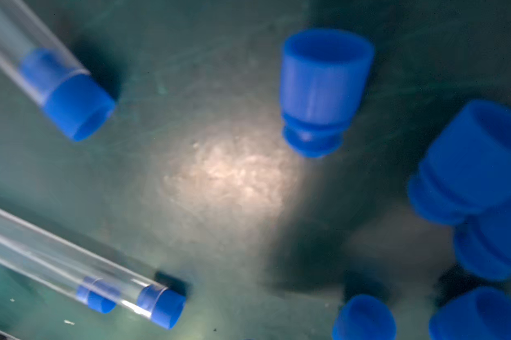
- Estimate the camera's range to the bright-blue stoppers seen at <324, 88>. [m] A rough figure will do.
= 0.05
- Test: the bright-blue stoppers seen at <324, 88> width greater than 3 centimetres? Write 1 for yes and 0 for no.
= 0
